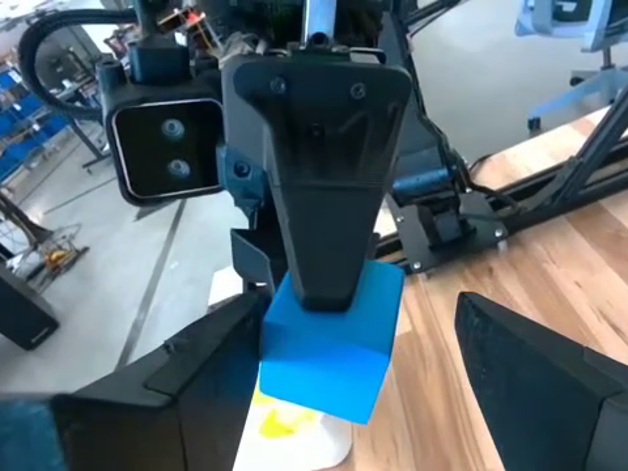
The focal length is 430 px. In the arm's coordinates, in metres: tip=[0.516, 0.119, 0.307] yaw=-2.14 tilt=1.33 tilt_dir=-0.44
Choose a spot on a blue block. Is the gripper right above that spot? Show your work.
Blue block: pixel (329, 343)
Spot straight below the gripper: (369, 315)
Offset right in the picture ≈ -0.011 m
Offset up in the picture ≈ -0.007 m
Picture right, in the arm's axes = (cos(yaw), sin(yaw)) = (cos(-2.14), sin(-2.14)) = (-0.539, -0.842)
Picture up, in the arm's axes = (-sin(yaw), cos(yaw)) = (0.842, -0.539)
Move = offset right × picture right + offset up × picture up = -0.011 × (-0.539, -0.842) + (-0.007) × (0.842, -0.539) = (0.000, 0.013) m
Goal = tip + move = (0.516, 0.119) + (0.000, 0.013) = (0.516, 0.132) m
Length of the move = √(0.000² + 0.013²) = 0.013 m
Lined up (within 0.02 m)? 0.013 < 0.02, so yes
